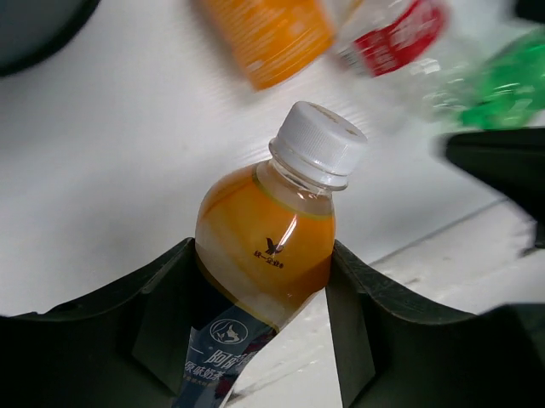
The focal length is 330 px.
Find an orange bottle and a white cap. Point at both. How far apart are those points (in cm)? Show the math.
Orange bottle: pixel (266, 231), depth ≈ 11.4 cm
White cap: pixel (317, 142), depth ≈ 10.8 cm
Gap in the image plane ≈ 3.4 cm
Depth gap = 11.4 - 10.8 = 0.6 cm
Straight-line distance = √(gap in the image plane² + depth gap²) = √(3.4² + 0.6²) = 3.5 cm
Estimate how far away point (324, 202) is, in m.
0.122
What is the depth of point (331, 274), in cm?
12.3
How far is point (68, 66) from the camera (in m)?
0.212
